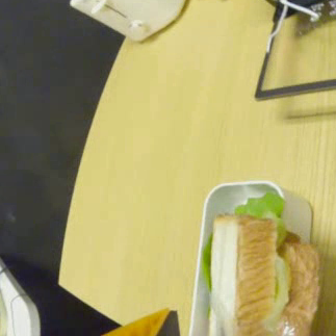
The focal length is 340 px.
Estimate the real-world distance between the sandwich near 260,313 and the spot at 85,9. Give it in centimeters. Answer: 48.5cm
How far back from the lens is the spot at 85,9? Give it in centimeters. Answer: 43.1cm
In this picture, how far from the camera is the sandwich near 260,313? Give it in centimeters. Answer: 11.4cm
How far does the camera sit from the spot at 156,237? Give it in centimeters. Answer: 34.1cm
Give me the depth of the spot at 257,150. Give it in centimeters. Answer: 27.8cm
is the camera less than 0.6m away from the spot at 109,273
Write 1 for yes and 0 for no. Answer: 1
